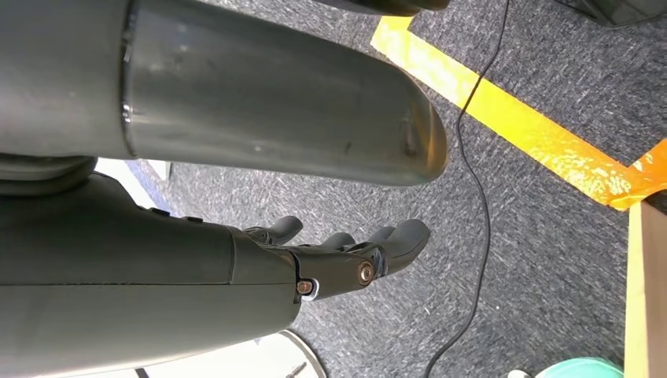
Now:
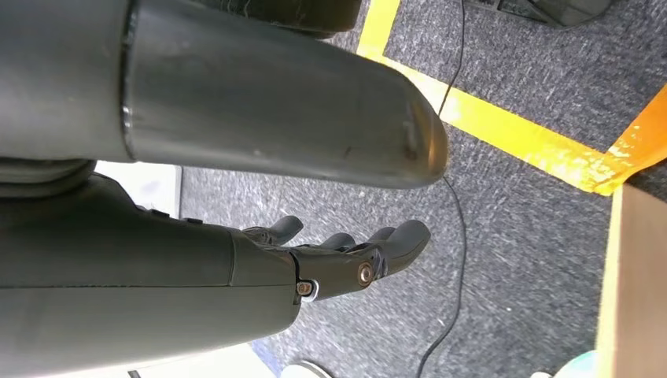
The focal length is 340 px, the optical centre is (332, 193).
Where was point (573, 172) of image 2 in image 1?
[590, 181]
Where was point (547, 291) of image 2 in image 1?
[539, 296]
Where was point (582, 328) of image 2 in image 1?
[568, 335]
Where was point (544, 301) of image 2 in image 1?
[535, 304]
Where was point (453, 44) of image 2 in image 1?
[487, 28]
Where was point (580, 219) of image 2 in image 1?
[588, 230]
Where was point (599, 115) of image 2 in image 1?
[631, 126]
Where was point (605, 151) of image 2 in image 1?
[628, 165]
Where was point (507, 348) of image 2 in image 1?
[489, 344]
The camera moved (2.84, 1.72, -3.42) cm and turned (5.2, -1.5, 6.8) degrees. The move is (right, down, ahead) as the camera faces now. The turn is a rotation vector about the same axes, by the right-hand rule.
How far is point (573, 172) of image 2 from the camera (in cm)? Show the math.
Match in image 1: (590, 181)
Lens distortion: small
With the camera's turn undone = (590, 181) rotated by (-5.2, 1.5, -6.8) degrees = (602, 180)
Shift in x = 602 − 573 = 29 px
Pixels from centre = 602 − 332 = 270 px
Depth = (focal length × move right − pixels from centre × move ahead) / shift = (340 × 2.84 − 270 × (-3.42)) / 29 = (965.6 − (-923.4)) / 29 = 1889 / 29 = 65.1 cm
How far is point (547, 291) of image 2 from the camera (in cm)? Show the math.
Match in image 1: (539, 296)
Lens distortion: small
With the camera's turn undone = (539, 296) rotated by (-5.2, 1.5, -6.8) degrees = (571, 305)
Shift in x = 571 − 547 = 24 px
Pixels from centre = 571 − 332 = 239 px
Depth = (focal length × move right − pixels from centre × move ahead) / shift = (340 × 2.84 − 239 × (-3.42)) / 24 = (965.6 − (-817.38)) / 24 = 1782.98 / 24 = 74.3 cm
